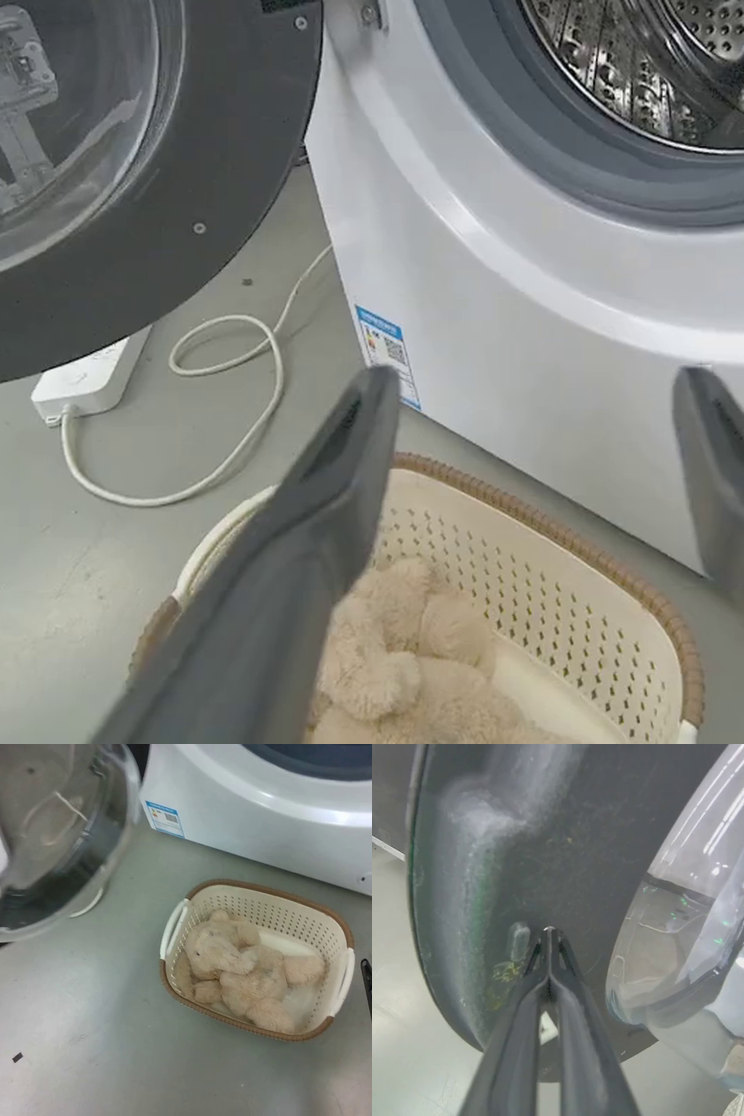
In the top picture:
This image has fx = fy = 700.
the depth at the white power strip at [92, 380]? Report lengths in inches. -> 34.9
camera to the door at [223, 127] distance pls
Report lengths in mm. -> 468
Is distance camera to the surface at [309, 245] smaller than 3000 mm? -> yes
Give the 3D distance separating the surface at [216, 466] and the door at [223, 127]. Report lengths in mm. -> 394
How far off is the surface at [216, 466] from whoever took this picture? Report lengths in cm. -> 76.3
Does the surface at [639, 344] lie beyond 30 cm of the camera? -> yes
